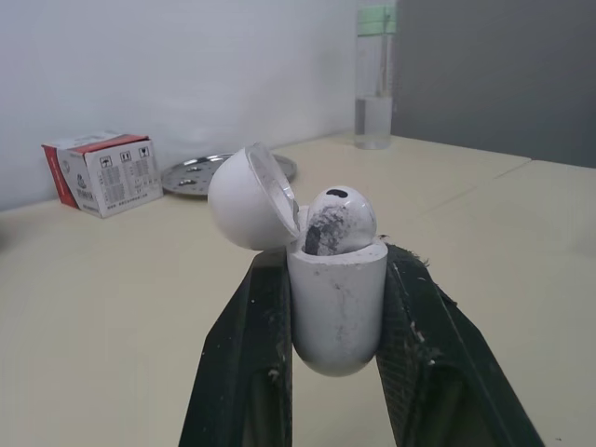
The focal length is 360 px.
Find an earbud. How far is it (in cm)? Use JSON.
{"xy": [342, 219], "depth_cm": 7.3}
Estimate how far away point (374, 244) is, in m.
0.076
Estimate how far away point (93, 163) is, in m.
0.481
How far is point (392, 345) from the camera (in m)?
0.069
